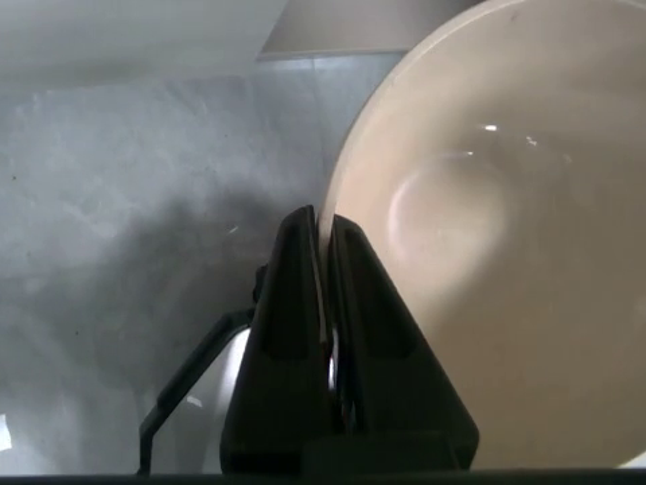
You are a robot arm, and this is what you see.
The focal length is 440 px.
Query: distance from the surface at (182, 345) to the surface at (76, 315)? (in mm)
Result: 162 millimeters
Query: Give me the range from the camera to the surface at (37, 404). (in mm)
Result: Estimated at 623 millimeters.
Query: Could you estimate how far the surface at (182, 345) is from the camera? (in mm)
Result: 676 millimeters.
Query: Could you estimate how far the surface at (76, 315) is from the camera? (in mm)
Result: Close to 624 millimeters.
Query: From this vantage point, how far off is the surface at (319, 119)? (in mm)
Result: 707 millimeters, roughly.
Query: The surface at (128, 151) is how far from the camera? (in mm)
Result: I'd estimate 620 millimeters.
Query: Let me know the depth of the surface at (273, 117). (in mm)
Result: Maybe 683 millimeters.
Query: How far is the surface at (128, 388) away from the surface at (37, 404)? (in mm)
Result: About 132 millimeters apart.
